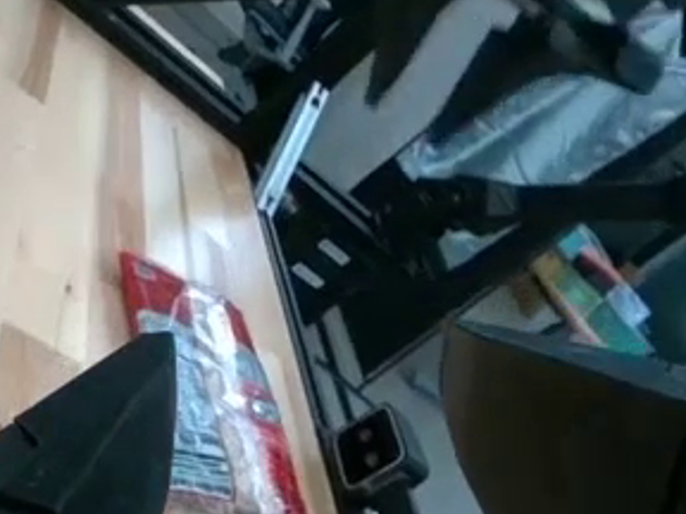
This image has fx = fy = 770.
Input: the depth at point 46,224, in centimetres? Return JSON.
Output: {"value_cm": 40.8}
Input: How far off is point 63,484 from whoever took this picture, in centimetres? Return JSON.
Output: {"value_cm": 6.1}
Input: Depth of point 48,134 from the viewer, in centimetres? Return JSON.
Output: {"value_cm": 47.7}
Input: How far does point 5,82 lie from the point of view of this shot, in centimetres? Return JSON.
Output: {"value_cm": 47.4}
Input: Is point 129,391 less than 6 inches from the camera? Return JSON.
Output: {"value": true}
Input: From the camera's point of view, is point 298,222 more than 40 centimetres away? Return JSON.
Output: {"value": true}
